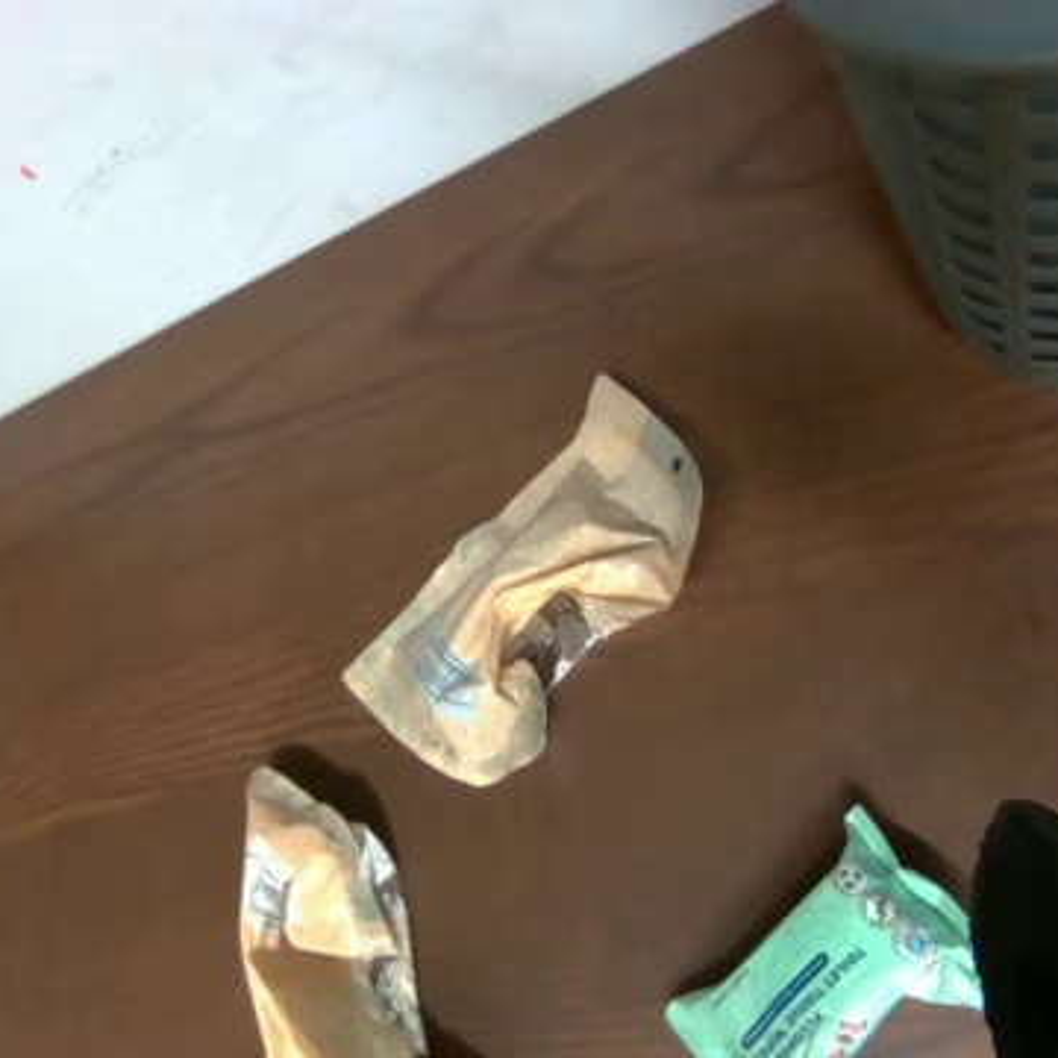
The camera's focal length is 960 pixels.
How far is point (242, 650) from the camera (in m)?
0.60
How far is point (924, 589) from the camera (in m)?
0.42
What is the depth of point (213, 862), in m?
0.56
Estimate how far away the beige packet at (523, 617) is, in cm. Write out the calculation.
Actual span ~ 20.6 cm
Edges: (410, 749), (678, 440)
Span in the image = sqrt((678 - 410)**2 + (749 - 440)**2) = 409 px
Distance = focal length * actual span / span in the image = 960 * 20.6 / 409 = 48.4 cm
